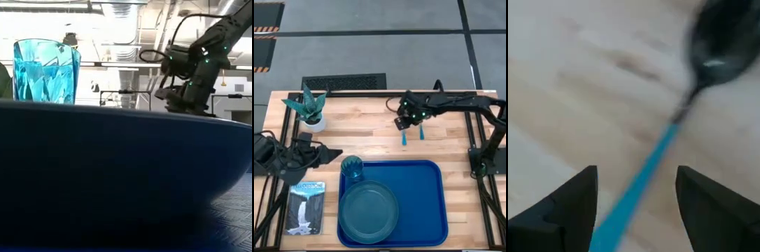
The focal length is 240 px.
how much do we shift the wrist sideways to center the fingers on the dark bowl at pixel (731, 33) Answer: right by 5.4 cm
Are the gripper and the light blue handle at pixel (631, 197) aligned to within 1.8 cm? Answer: no
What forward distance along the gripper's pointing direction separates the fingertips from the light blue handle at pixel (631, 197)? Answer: ~4.7 cm
